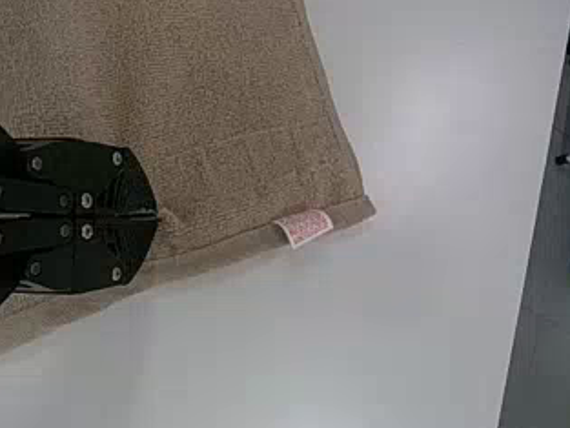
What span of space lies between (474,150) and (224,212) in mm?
207

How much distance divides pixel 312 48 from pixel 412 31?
3.68 inches

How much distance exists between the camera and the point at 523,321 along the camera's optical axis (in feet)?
4.71

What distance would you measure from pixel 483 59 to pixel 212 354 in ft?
1.03

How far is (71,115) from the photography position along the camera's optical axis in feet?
0.66

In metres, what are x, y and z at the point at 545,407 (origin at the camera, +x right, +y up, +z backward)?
(0.947, -0.703, -1.418)

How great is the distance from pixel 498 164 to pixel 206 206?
0.24 meters

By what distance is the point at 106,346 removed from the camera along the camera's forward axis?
0.20m

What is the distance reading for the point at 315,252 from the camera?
9.83 inches

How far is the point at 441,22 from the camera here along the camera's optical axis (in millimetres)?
317

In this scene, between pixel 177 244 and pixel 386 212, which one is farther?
pixel 386 212

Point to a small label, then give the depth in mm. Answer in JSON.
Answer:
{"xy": [305, 226], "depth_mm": 237}

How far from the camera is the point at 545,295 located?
149.5 centimetres

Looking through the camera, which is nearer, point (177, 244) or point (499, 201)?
point (177, 244)

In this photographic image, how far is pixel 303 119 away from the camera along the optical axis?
25.6 centimetres

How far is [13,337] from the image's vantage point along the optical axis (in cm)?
18.1

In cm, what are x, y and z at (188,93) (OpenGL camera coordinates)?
(-5.6, 7.0, -22.9)

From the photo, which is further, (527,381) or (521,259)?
(527,381)
